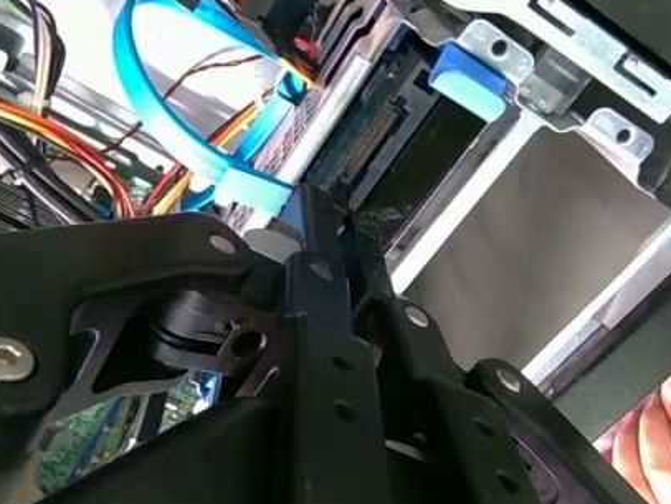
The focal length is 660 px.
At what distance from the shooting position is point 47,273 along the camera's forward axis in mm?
83

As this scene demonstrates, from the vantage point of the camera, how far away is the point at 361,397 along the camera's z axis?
8.7 cm

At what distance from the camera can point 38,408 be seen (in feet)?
0.218

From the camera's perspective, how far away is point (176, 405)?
36.6 centimetres

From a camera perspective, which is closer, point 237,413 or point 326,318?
point 237,413

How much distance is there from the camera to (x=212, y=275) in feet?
0.336

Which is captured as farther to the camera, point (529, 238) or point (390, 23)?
point (529, 238)

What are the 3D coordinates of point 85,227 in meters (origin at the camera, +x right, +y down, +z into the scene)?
(-0.038, -0.004, 0.095)

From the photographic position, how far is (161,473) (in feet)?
0.227

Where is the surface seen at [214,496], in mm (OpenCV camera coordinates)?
(-13, 27, 70)

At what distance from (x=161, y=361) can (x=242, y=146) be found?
0.473 feet

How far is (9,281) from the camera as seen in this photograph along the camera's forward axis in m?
0.078

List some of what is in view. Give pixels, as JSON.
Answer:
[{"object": "blue flat cable", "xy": [139, 81]}]

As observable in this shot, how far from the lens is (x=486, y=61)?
144 mm

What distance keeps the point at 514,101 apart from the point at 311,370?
0.298 ft

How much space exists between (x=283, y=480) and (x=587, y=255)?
15.7cm

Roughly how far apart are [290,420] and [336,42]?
0.148m

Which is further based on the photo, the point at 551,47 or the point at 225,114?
the point at 225,114
